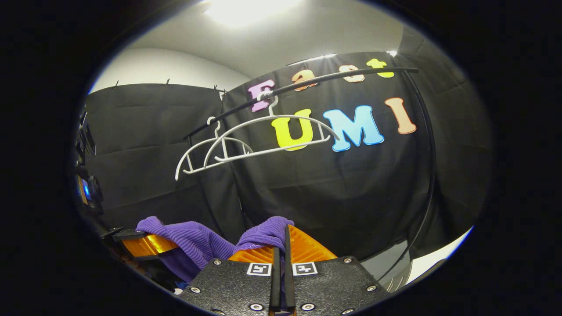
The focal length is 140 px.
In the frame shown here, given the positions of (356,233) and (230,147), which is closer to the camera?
(356,233)

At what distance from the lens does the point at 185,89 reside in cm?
90.5

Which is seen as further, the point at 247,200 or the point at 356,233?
the point at 247,200

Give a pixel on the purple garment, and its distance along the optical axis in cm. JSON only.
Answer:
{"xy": [263, 235], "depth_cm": 10.9}

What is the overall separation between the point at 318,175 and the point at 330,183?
94mm

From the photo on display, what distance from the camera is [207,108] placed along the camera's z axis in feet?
3.646

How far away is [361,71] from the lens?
0.241 m

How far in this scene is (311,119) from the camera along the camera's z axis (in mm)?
371

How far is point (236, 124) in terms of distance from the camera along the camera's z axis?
1.167m

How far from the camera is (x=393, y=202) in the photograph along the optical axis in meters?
0.673

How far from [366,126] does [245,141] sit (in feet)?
2.982

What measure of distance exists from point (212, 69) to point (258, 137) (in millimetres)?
2200

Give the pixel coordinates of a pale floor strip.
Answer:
(434,259)

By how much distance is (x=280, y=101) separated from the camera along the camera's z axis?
1043mm

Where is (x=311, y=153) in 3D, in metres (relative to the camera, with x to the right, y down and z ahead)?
(0.182, -0.057, 0.860)

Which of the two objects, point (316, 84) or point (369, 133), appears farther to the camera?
point (316, 84)

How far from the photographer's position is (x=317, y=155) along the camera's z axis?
84.1 centimetres

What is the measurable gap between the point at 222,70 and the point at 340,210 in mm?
3084

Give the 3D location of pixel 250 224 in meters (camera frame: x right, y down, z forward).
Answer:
(-0.258, 0.571, 1.010)
